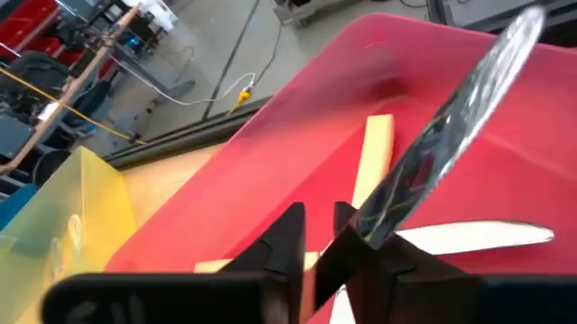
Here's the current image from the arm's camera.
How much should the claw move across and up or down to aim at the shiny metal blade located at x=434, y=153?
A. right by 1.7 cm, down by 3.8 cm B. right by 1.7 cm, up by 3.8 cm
B
